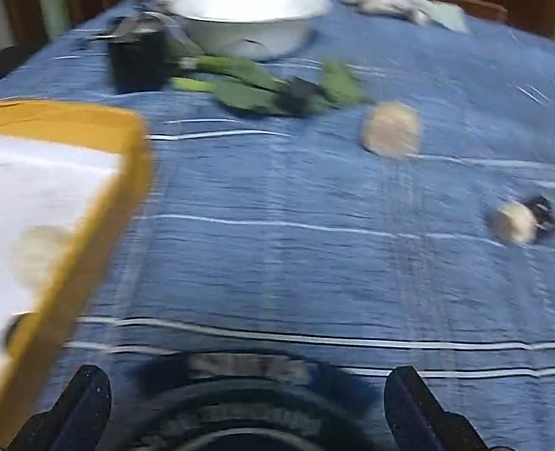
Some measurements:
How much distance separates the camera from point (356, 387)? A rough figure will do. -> 169mm
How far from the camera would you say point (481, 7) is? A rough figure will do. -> 783mm
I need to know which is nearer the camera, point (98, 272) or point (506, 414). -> Point (506, 414)
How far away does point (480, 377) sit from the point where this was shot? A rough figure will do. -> 172mm
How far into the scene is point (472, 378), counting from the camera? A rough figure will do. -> 172mm
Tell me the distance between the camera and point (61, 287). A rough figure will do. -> 156mm
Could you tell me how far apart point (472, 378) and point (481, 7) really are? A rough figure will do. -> 903mm
